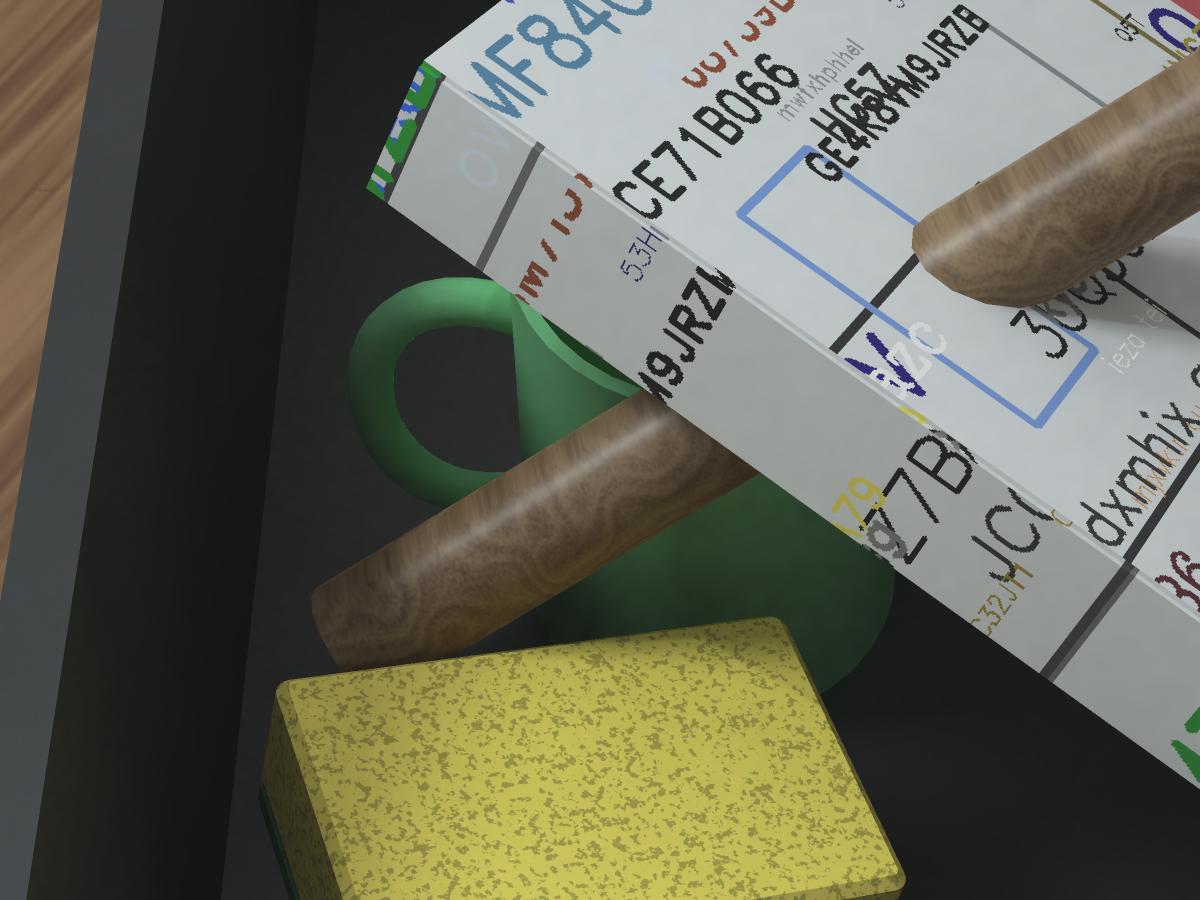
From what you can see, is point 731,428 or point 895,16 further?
point 895,16

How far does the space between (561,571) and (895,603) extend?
0.141 metres

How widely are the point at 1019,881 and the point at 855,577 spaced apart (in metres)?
0.073

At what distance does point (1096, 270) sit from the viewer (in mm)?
542

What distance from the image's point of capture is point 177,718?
1.917ft

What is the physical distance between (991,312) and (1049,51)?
0.283 feet

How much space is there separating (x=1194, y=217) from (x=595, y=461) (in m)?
0.127

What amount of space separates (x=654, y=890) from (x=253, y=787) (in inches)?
5.74

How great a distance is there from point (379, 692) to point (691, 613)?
0.094 m

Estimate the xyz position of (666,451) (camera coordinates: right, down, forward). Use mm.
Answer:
(12, 0, 551)

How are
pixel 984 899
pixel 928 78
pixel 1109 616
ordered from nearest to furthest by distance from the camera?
pixel 1109 616
pixel 928 78
pixel 984 899

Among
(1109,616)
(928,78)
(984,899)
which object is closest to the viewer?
(1109,616)

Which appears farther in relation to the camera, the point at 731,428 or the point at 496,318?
the point at 496,318

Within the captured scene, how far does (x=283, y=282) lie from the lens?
733 millimetres

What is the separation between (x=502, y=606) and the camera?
1.851 feet

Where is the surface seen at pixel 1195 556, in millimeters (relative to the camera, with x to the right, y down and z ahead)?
(102, 18, 513)

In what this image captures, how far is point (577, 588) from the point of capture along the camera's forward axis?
2.111ft

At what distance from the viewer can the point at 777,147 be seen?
546mm

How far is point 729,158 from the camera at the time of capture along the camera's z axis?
539 millimetres

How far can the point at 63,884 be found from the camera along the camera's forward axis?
0.479m

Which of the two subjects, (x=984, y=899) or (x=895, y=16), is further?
(x=984, y=899)

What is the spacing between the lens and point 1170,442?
531 millimetres

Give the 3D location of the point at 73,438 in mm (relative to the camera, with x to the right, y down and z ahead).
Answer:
(-88, -2, 504)
